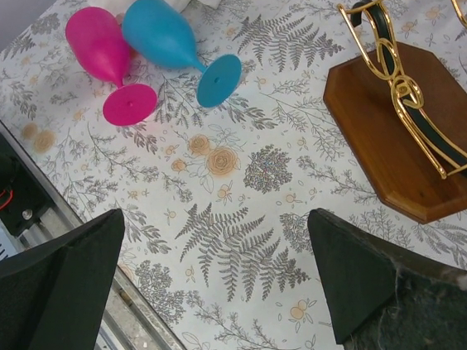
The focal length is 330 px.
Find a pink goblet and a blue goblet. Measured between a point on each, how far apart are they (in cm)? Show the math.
Pink goblet: pixel (100, 47), depth: about 44.6 cm
Blue goblet: pixel (155, 30), depth: about 42.8 cm
Gap in the image plane: about 8.1 cm
Depth gap = 44.6 - 42.8 = 1.8 cm
Distance = sqrt(gap in the image plane^2 + depth gap^2) = sqrt(8.1^2 + 1.8^2) = 8.3 cm
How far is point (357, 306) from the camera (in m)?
0.100
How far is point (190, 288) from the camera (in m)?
0.364
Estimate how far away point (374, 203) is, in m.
0.348
